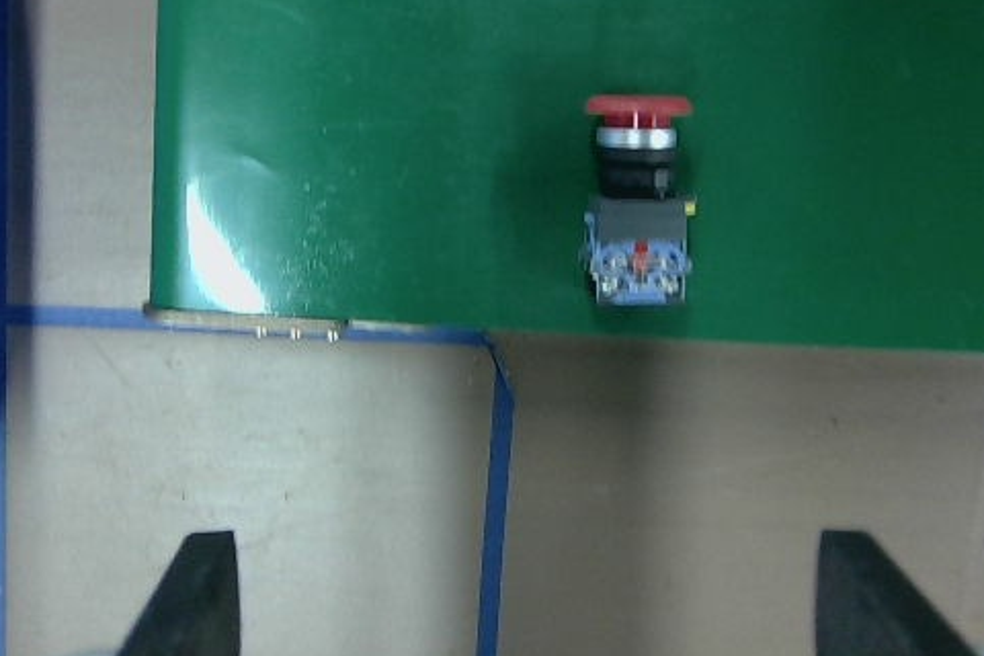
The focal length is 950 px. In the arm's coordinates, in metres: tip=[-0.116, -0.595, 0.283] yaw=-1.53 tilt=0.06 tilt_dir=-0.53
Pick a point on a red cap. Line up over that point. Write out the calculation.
Red cap: at (624, 111)
Going straight down, the gripper lands at: (480, 318)
Gap right in the picture ≈ 0.056 m
Gap up in the picture ≈ 0.081 m
Picture right, in the arm's axes = (cos(yaw), sin(yaw)) = (cos(-1.53), sin(-1.53)) = (0.041, -0.999)
Picture up, in the arm's axes = (-sin(yaw), cos(yaw)) = (0.999, 0.041)
Move = gap right × picture right + gap up × picture up = 0.056 × (0.041, -0.999) + 0.081 × (0.999, 0.041) = (0.083, -0.053) m
Goal = tip + move = (-0.116, -0.595) + (0.083, -0.053) = (-0.033, -0.648) m
Length of the move = √(0.083² + (-0.053)²) = 0.098 m
Already lined up (within 0.02 m)? 0.098 ≥ 0.02, so no
